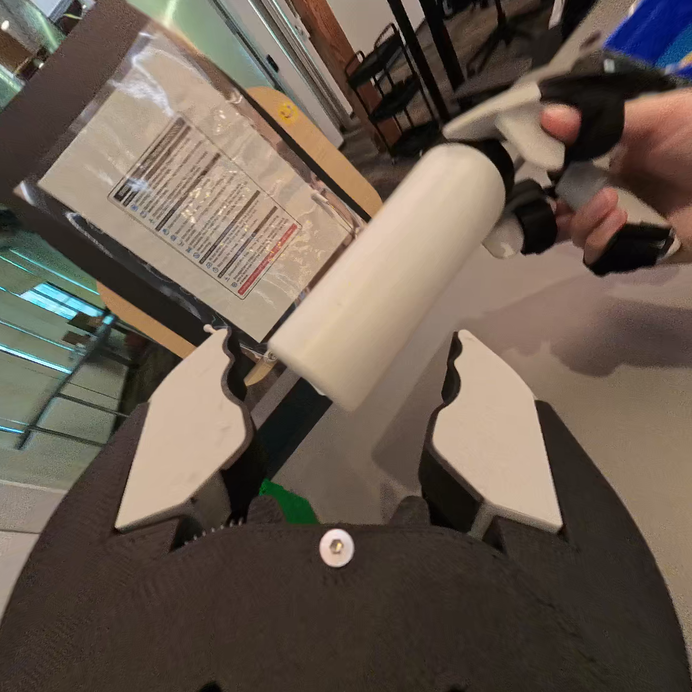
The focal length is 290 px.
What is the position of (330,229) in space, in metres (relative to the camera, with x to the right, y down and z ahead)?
(-0.021, -0.158, 0.393)

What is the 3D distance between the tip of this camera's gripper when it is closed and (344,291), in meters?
0.031

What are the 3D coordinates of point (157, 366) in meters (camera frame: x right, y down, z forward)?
(-2.800, 0.297, 4.318)

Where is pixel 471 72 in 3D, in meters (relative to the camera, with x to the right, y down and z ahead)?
(1.044, -2.265, 2.405)

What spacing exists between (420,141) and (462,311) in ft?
7.734

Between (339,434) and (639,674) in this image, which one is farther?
(339,434)

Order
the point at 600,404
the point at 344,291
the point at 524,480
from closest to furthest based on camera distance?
1. the point at 524,480
2. the point at 344,291
3. the point at 600,404

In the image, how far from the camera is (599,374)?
272mm

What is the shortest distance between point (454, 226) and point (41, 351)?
6.194 m

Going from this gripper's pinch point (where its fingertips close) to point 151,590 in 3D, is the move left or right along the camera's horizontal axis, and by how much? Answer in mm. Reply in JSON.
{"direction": "left", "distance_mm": 29}

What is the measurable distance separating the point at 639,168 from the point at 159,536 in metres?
0.280

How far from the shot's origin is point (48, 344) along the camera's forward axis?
177.80 inches

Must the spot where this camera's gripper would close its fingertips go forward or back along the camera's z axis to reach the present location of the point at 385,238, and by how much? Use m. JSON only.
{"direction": "forward", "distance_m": 0.029}

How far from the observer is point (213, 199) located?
1.158 feet

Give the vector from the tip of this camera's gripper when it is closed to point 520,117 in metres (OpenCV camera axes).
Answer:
(0.108, -0.131, 0.033)

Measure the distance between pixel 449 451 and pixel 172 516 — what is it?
6.2cm

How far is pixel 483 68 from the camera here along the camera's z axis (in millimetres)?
2183

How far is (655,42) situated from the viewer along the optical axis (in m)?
0.368

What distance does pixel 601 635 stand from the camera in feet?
0.143

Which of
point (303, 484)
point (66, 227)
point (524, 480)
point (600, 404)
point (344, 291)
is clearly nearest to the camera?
point (524, 480)

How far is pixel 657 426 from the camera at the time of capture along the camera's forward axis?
231mm

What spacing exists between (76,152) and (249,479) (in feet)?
1.394

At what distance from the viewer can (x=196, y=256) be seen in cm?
36.1

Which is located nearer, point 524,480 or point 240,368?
point 524,480

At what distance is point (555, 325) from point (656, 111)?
20.5 cm

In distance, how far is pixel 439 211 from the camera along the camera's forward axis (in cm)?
17.5
